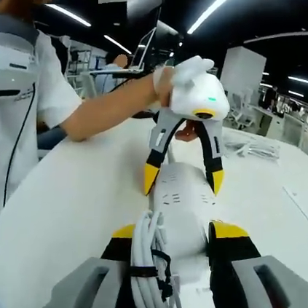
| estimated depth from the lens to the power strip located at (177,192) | 205 mm |
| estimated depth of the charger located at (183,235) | 147 mm |
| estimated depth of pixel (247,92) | 3002 mm |
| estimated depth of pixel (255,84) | 3273 mm |
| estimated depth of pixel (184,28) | 3264 mm |
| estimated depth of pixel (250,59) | 3092 mm |
